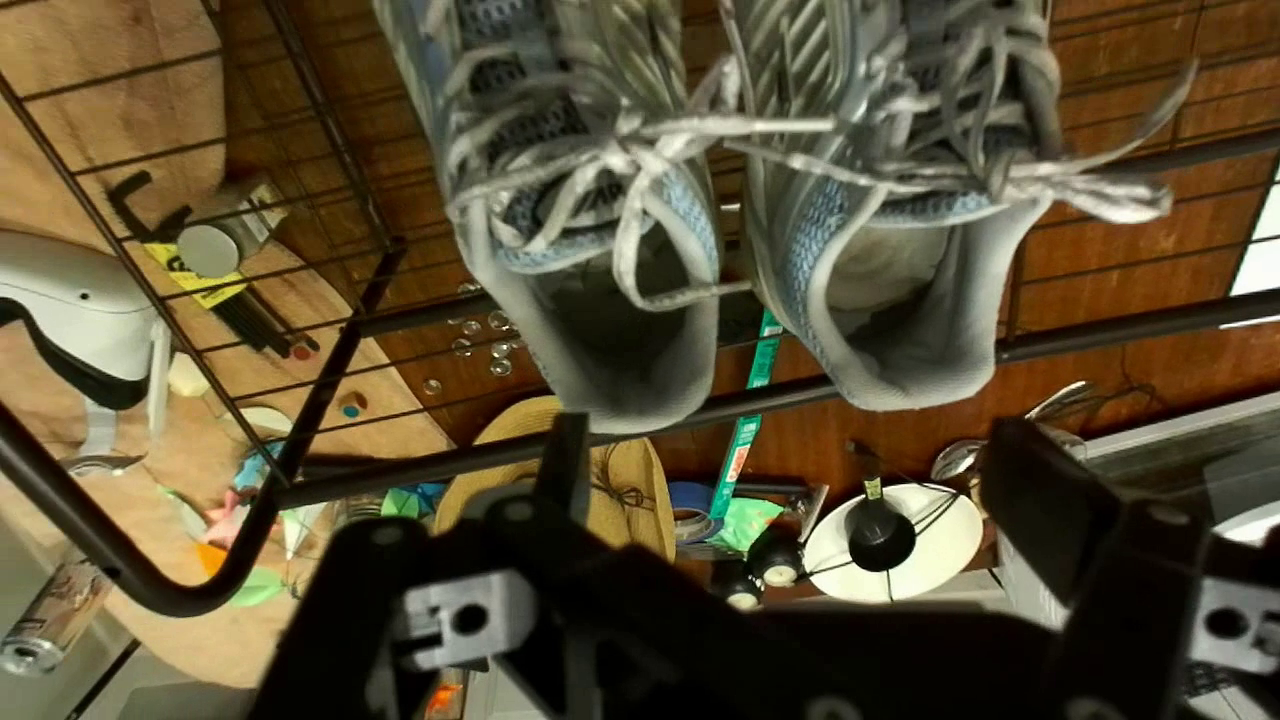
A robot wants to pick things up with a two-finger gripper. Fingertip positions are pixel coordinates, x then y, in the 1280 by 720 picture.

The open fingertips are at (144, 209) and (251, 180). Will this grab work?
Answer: No

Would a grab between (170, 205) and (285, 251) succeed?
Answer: Yes

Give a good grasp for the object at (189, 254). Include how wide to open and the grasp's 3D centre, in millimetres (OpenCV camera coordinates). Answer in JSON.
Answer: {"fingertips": [[205, 181], [246, 280]], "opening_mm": 84, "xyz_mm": [-324, -101, 567]}

